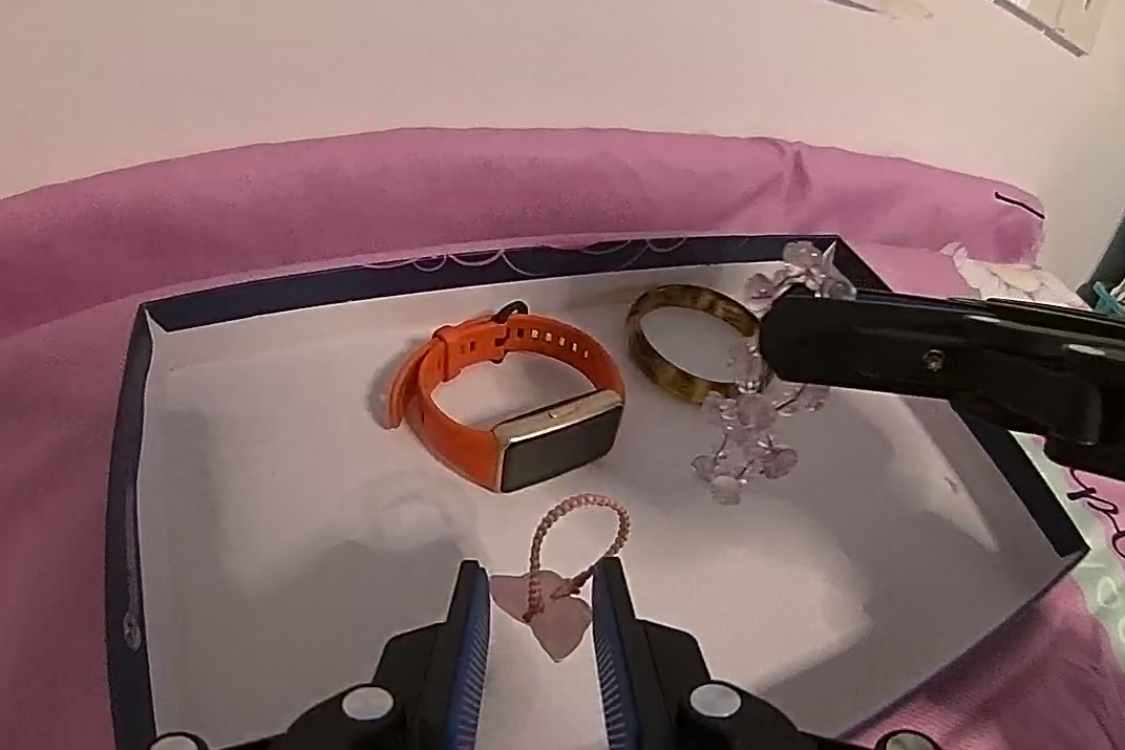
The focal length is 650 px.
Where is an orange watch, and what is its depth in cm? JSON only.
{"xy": [544, 443], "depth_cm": 18.1}
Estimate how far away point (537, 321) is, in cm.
21.9
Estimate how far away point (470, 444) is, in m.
0.181
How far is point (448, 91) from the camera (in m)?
0.257
